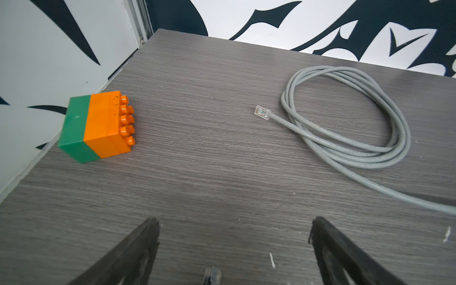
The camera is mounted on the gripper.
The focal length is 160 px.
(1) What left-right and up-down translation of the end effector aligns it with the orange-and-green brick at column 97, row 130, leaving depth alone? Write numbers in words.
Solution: Left fourteen centimetres / up two centimetres.
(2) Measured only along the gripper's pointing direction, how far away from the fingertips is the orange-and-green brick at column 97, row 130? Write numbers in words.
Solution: Nine centimetres.
